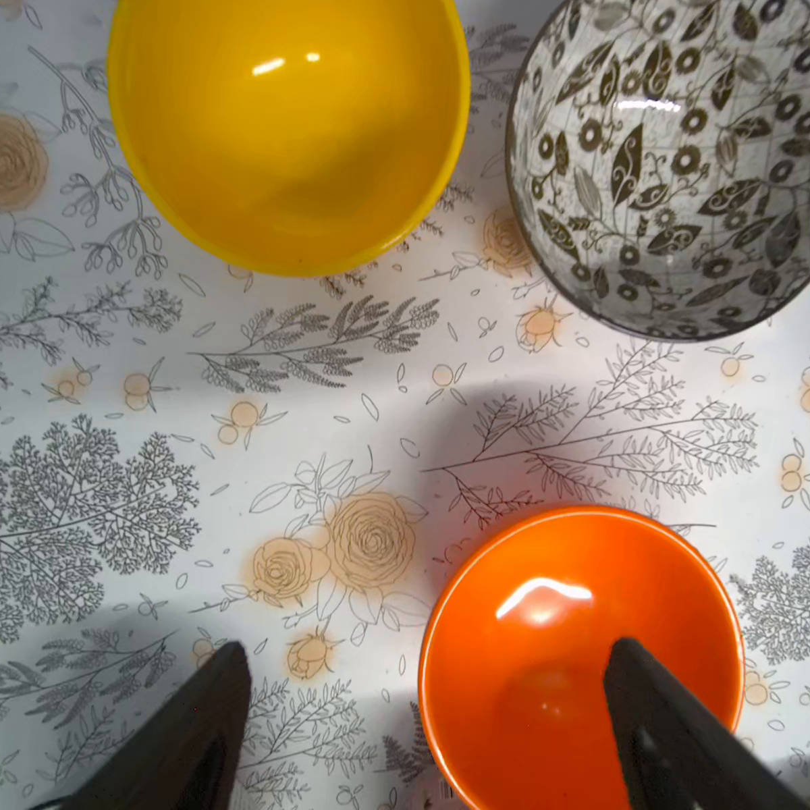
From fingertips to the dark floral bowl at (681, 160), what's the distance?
The dark floral bowl at (681, 160) is 20.6 centimetres away.
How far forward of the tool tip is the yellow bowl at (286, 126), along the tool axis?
Close to 14.8 centimetres.
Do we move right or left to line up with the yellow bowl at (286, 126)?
The answer is left.
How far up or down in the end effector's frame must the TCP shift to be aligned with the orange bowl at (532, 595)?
For the arm to point straight at the orange bowl at (532, 595), its up/down shift in the end effector's frame is 7.8 centimetres down.
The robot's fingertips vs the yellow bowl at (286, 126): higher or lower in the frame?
In the frame, the robot's fingertips appear lower than the yellow bowl at (286, 126).
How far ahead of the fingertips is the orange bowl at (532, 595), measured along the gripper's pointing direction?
The orange bowl at (532, 595): 8.4 centimetres.
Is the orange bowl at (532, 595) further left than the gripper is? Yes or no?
No.
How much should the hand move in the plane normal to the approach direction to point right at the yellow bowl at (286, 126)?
To line the gripper up with the yellow bowl at (286, 126) in its own frame, it should move 5.5 centimetres left and 9.8 centimetres up.
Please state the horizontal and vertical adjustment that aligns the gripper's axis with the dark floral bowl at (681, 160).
The sideways and vertical offset from the gripper's axis to the dark floral bowl at (681, 160) is 10.9 centimetres right and 8.7 centimetres up.
